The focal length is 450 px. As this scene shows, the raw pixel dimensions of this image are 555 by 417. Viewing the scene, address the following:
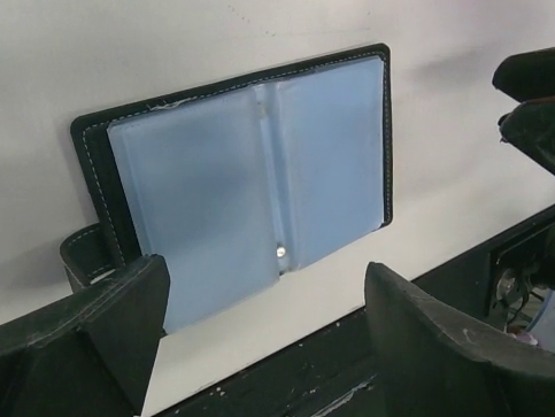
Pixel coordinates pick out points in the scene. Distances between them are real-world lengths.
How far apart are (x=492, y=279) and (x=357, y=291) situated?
17.0 centimetres

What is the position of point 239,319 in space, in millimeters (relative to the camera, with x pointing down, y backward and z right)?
(58, -233, -20)

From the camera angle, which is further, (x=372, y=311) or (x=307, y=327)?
(x=307, y=327)

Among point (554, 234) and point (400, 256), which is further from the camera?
point (554, 234)

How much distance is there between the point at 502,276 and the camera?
0.39 m

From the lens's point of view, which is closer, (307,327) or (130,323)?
(130,323)

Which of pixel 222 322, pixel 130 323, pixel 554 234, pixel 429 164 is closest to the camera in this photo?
pixel 130 323

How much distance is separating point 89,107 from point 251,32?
7.3 cm

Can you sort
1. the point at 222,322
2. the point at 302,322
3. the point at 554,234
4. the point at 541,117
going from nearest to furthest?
the point at 541,117 < the point at 222,322 < the point at 302,322 < the point at 554,234

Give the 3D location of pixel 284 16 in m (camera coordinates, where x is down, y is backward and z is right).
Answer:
(-0.083, -0.195, 0.003)

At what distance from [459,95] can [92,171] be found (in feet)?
0.74

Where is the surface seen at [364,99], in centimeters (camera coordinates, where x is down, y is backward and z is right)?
(-5.4, -22.5, 4.4)

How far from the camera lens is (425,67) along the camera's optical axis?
25.7 centimetres

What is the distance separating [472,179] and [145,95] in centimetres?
24.6

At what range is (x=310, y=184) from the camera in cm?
22.2

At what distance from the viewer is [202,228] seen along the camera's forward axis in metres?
0.19

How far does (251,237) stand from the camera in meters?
0.21

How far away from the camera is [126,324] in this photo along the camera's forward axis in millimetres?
109

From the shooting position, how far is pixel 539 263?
42.0 centimetres

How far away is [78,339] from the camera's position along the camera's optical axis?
0.275 ft

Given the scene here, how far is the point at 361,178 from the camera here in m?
0.24

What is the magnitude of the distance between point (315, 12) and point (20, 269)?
16.2cm

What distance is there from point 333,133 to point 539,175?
0.26 meters
